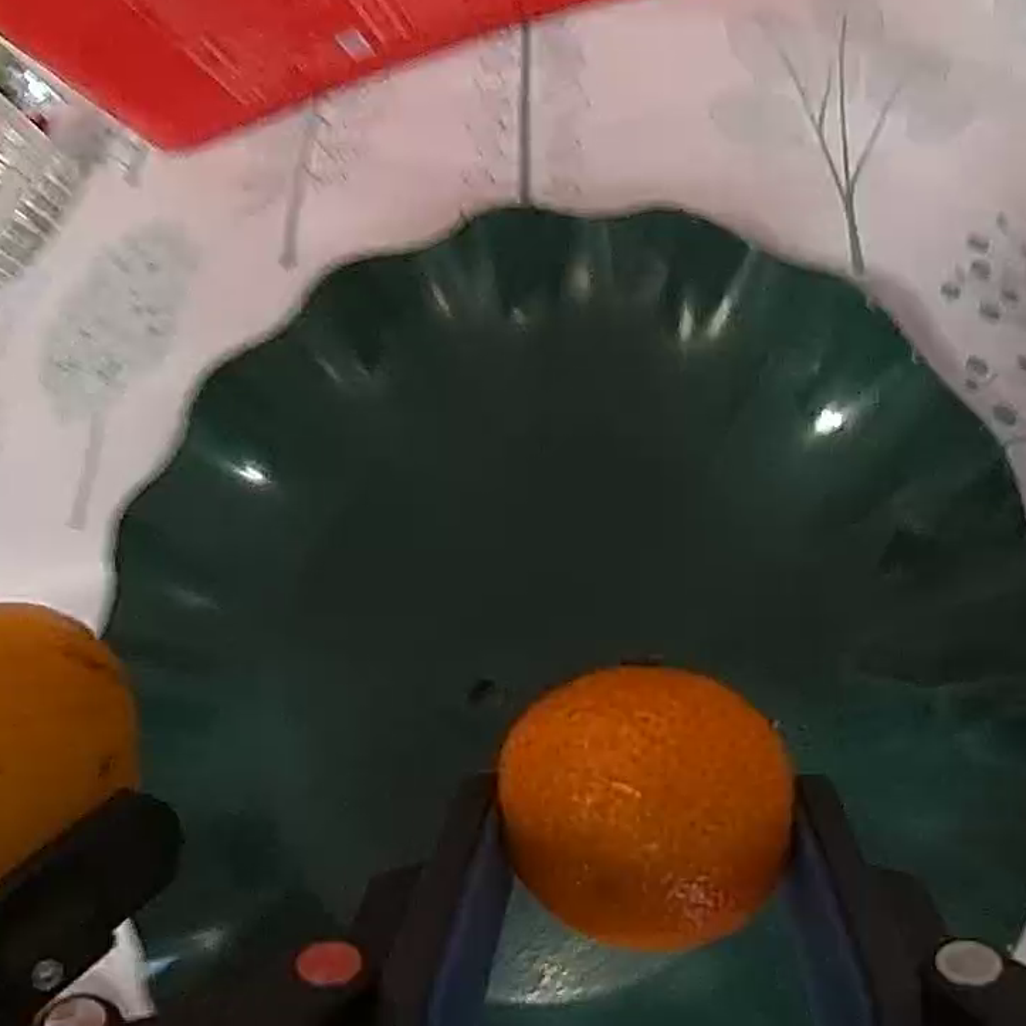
What's the actual width across the small orange @ <644, 789>? Give it in cm.

3.6

What is the direct line distance between the green plate @ <527, 450> and the brown fruit @ <6, 713>? Give it in cm.

13.5

I'm trying to tell which is farther from the camera, the green plate @ <527, 450> or the brown fruit @ <6, 713>.

green plate

The small orange @ <644, 789> — depth? Give it in cm.

9.7

